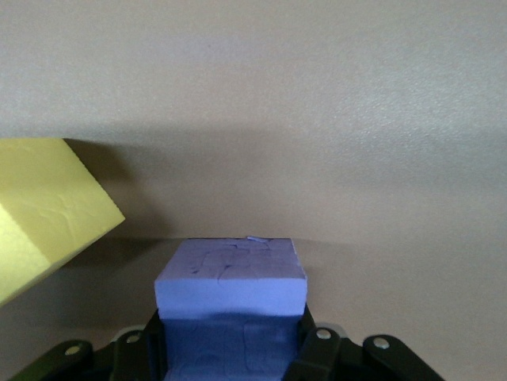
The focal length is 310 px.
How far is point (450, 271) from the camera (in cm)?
17.6
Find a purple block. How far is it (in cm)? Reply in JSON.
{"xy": [231, 295], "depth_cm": 12.1}
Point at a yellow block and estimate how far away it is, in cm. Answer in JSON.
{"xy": [57, 210], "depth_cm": 13.7}
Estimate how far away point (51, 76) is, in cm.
16.6
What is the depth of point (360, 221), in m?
0.173
